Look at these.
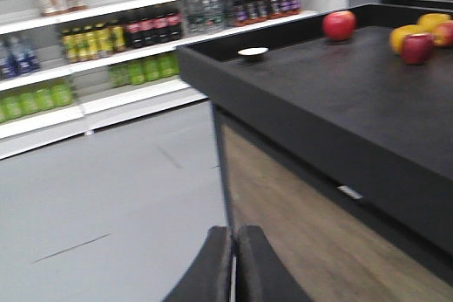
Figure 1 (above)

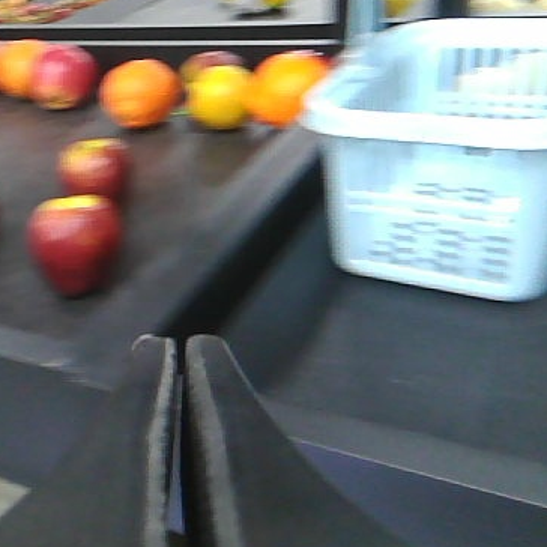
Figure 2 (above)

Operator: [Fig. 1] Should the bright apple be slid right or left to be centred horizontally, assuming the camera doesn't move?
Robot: left
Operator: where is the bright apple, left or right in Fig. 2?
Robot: left
